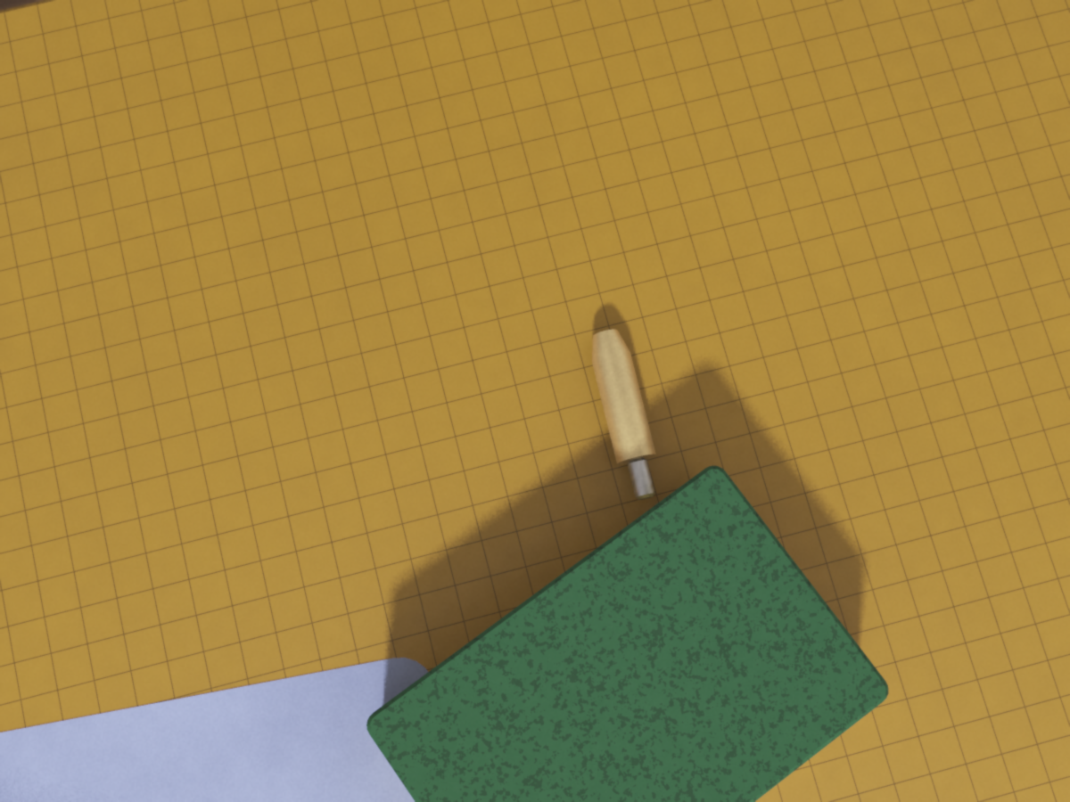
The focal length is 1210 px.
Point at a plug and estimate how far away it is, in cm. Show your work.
Pixel: (623, 409)
Edge pixels: (604, 330), (646, 498)
Size in the image = √((646 − 604)² + (498 − 330)²) = 173 px
True size ≈ 4.8 cm
Depth = focal length × true size / size in the image = 1210 × 4.8 / 173 = 33.6 cm
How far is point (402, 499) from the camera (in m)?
0.337
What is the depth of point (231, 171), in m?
0.355
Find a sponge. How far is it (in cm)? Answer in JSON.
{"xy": [641, 673], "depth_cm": 29.7}
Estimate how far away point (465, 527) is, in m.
0.335
